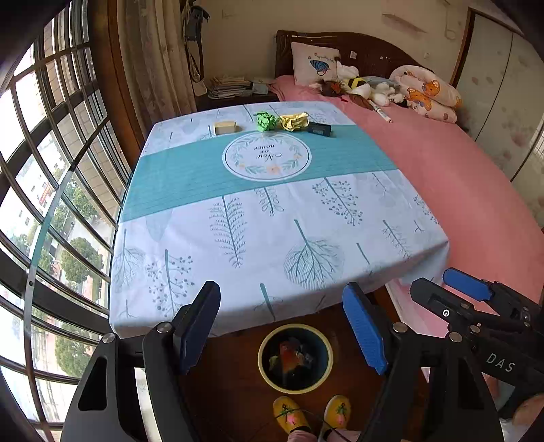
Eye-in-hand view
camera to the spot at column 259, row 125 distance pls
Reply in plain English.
Around 0.582 metres.

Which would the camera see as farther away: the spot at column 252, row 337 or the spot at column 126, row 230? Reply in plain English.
Farther: the spot at column 252, row 337

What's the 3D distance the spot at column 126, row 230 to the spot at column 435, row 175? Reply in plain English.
Around 1.191 metres.

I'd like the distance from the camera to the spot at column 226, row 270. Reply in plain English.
The depth is 0.346 metres.

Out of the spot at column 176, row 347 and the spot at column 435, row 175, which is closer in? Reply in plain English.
It looks like the spot at column 176, row 347 is nearer.

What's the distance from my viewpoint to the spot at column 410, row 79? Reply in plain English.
1.298 metres or so.

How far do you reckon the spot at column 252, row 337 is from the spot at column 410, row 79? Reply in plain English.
Roughly 2.430 metres in a straight line.

